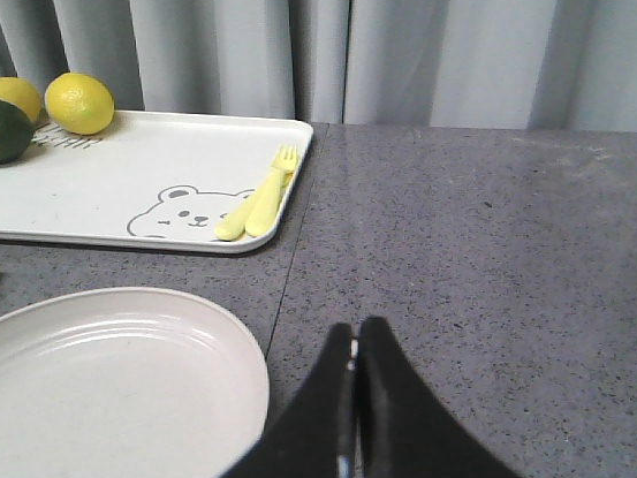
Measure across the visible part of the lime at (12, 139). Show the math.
True span ~ 5.4 cm
Endpoints: (12, 104), (12, 159)
Apparent span = 159 - 104 = 55 px
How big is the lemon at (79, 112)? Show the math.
True span ~ 6.5 cm
Endpoints: (79, 74), (79, 134)
Apparent span = 134 - 74 = 60 px
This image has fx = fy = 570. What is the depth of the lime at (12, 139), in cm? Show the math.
Distance from the camera = focal length * true span / apparent span = 570 * 5.4 / 55 = 56.0 cm
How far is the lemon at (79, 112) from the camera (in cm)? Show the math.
Distance from the camera = focal length * true span / apparent span = 570 * 6.5 / 60 = 61.8 cm
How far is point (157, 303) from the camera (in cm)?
37.1
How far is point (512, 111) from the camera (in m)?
0.698
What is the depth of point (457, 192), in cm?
55.4
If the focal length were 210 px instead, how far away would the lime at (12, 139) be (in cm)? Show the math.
Distance from the camera = focal length * true span / apparent span = 210 * 5.4 / 55 = 20.6 cm
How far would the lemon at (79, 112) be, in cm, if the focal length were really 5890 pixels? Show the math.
Distance from the camera = focal length * true span / apparent span = 5890 * 6.5 / 60 = 638.1 cm
